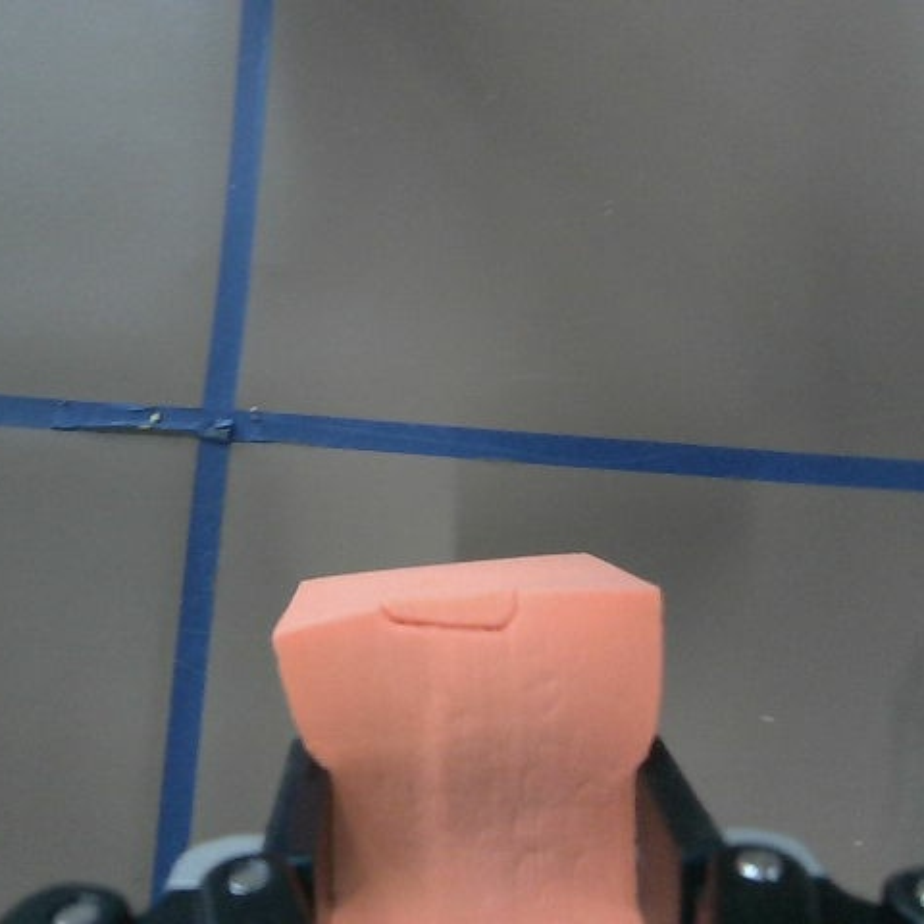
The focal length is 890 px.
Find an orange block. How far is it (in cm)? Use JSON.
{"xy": [474, 701], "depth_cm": 13.5}
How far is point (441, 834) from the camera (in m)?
0.135
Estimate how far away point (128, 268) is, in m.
0.286
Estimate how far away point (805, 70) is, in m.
0.297
